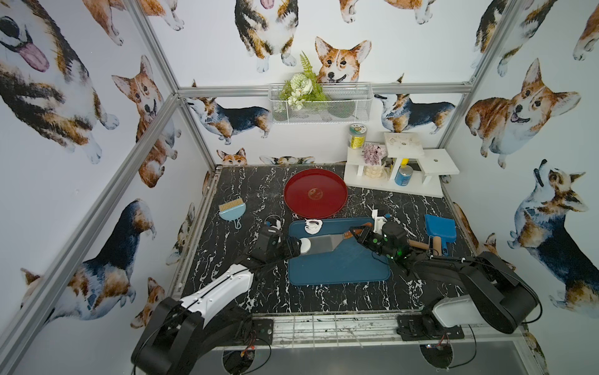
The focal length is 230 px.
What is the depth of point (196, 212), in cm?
110.9
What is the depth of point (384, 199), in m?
1.097
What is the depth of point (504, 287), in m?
0.469
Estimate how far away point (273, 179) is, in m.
1.183
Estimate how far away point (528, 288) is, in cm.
45.4
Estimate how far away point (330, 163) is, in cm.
126.9
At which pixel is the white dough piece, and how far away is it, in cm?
(312, 226), 98.6 cm
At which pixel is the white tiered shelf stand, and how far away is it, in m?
(402, 164), 1.087 m
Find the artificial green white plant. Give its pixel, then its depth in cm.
(301, 87), 80.7 cm
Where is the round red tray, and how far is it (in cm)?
(315, 193), 111.9 cm
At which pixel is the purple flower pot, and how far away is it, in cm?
(375, 155), 96.7 cm
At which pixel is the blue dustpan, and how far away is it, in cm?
(435, 226), 100.3 cm
